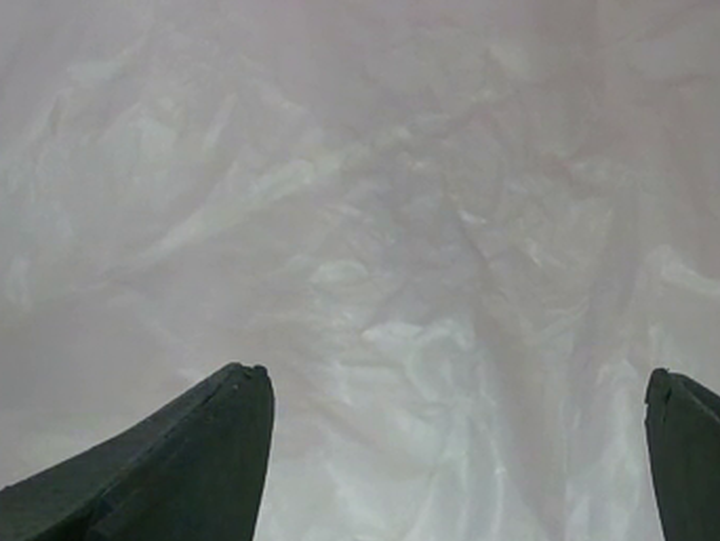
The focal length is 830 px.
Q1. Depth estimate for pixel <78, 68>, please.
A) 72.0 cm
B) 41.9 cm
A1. B

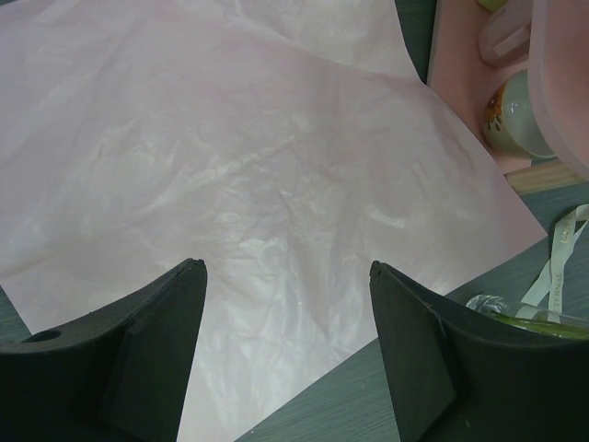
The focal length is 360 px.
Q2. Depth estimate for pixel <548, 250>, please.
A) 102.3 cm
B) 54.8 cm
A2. B

